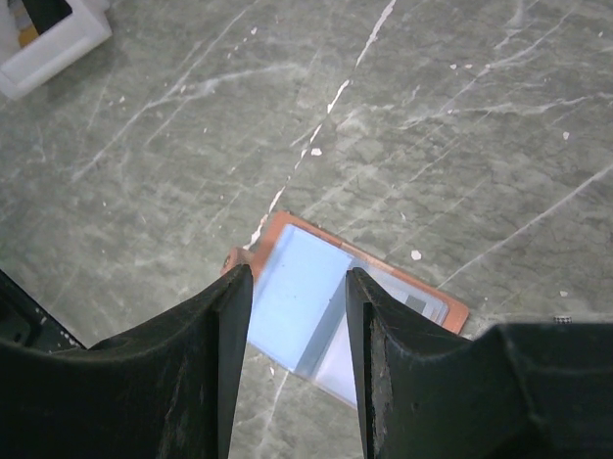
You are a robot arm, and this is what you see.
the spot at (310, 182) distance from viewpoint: 0.307m
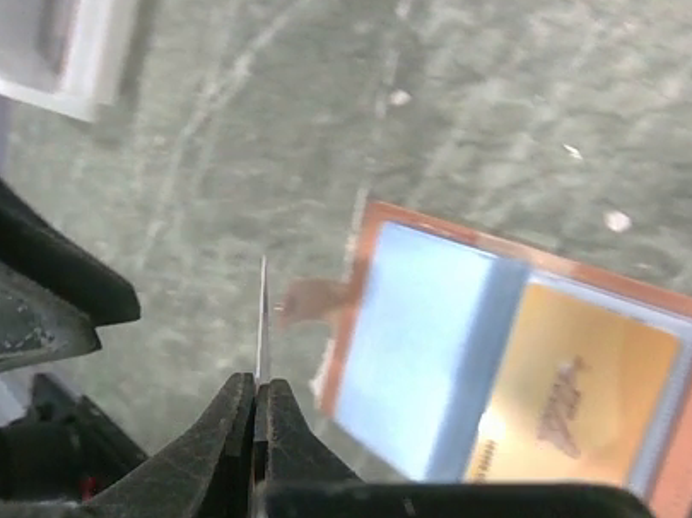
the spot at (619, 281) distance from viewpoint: 0.226m
